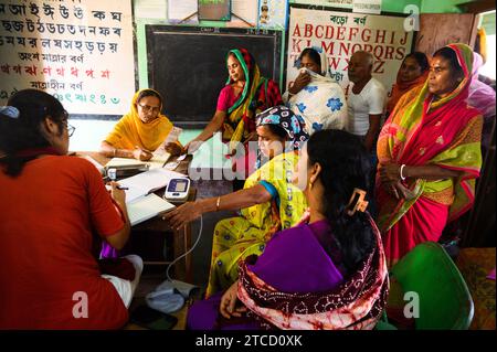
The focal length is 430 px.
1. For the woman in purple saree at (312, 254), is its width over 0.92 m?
No.
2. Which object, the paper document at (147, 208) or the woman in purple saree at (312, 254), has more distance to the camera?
The paper document.
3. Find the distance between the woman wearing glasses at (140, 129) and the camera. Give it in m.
Approximately 3.04 m.
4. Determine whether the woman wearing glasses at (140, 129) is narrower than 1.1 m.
Yes.
